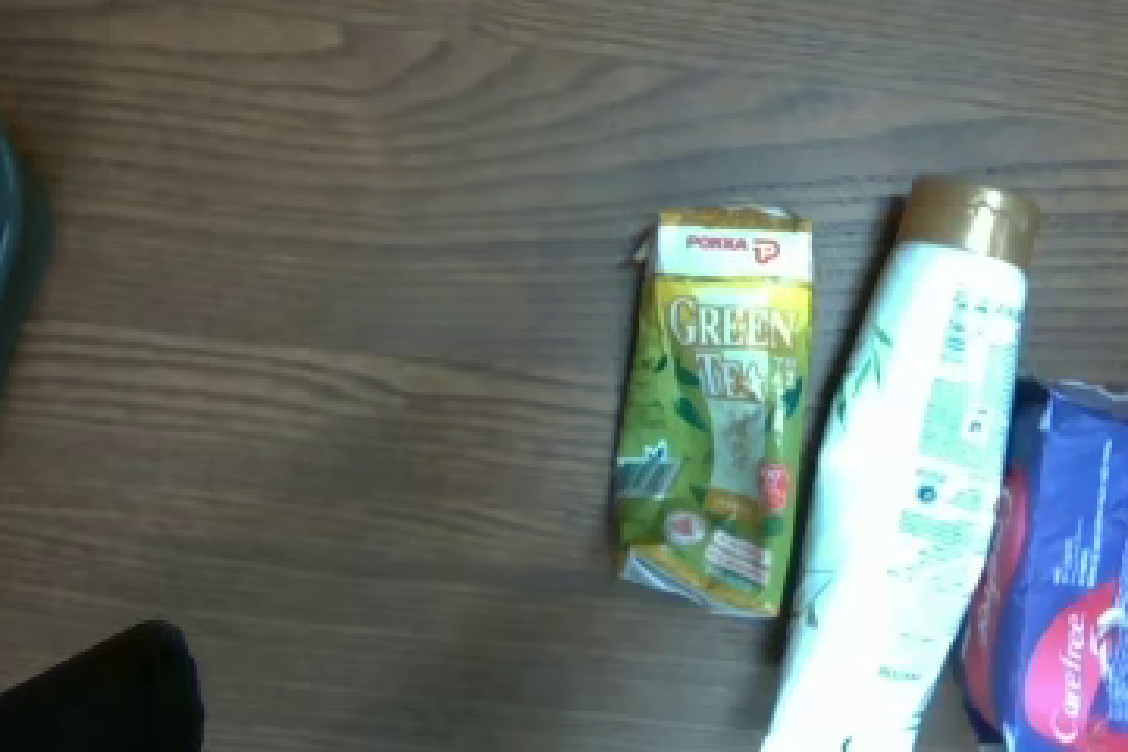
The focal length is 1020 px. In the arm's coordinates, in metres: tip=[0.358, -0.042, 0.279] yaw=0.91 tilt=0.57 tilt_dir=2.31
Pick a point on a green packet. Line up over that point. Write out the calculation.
Green packet: at (715, 415)
Going straight down, the gripper lands at: (628, 498)
Gap right in the image ≈ 0.029 m
Gap up in the image ≈ 0.028 m
Image right, in the arm's axes = (cos(yaw), sin(yaw)) = (cos(0.91), sin(0.91)) = (0.614, 0.790)
Image up, in the arm's axes = (-sin(yaw), cos(yaw)) = (-0.790, 0.614)
Move = gap right * image right + gap up * image up = 0.029 * (0.614, 0.790) + 0.028 * (-0.790, 0.614) = (-0.004, 0.040) m
Target = tip + move = (0.358, -0.042) + (-0.004, 0.040) = (0.354, -0.002) m
Length of the move = sqrt((-0.004)^2 + 0.040^2) = 0.040 m
Lined up before the move (within 0.02 m)? 0.040 >= 0.02, so no
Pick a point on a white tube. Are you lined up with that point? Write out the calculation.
White tube: at (910, 465)
Going straight down, the gripper lands at: (628, 498)
Gap right in the image ≈ 0.097 m
Gap up in the image ≈ 0.012 m
Image right, in the arm's axes = (cos(yaw), sin(yaw)) = (cos(0.91), sin(0.91)) = (0.614, 0.790)
Image up, in the arm's axes = (-sin(yaw), cos(yaw)) = (-0.790, 0.614)
Move = gap right * image right + gap up * image up = 0.097 * (0.614, 0.790) + 0.012 * (-0.790, 0.614) = (0.050, 0.084) m
Target = tip + move = (0.358, -0.042) + (0.050, 0.084) = (0.408, 0.042) m
Length of the move = sqrt(0.050^2 + 0.084^2) = 0.098 m
Lined up (within 0.02 m)? 0.098 >= 0.02, so no
